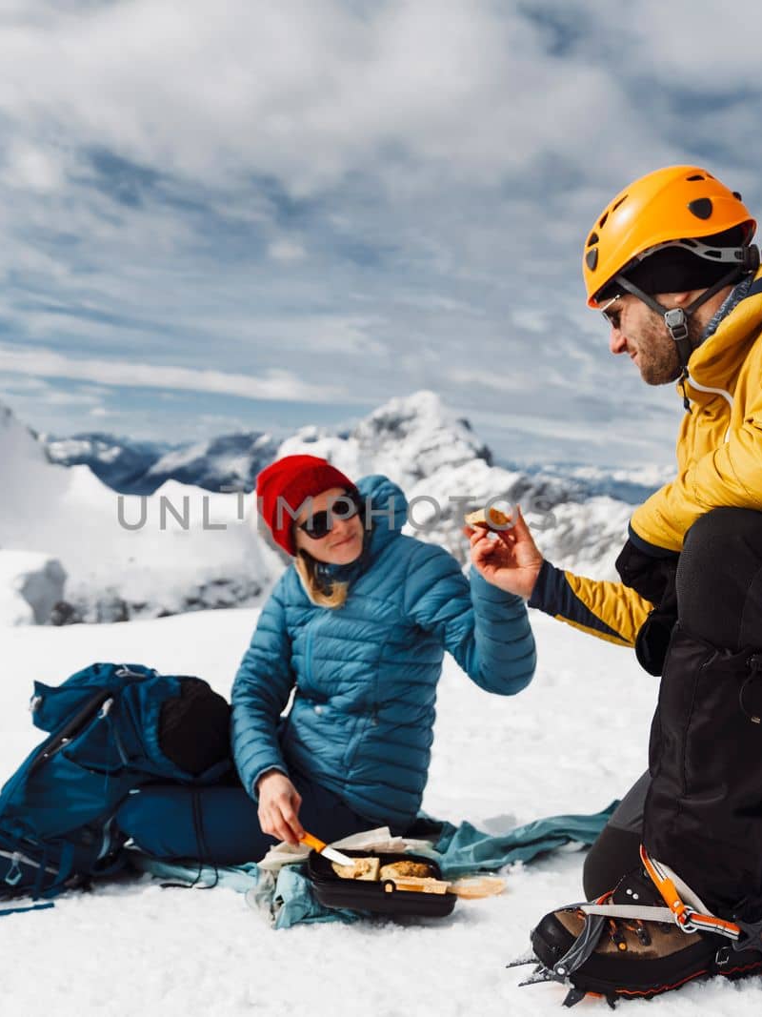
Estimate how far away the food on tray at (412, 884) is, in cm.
250.0
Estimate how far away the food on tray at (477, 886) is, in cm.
267.4
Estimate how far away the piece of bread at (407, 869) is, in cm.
258.0
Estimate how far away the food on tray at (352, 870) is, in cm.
254.7
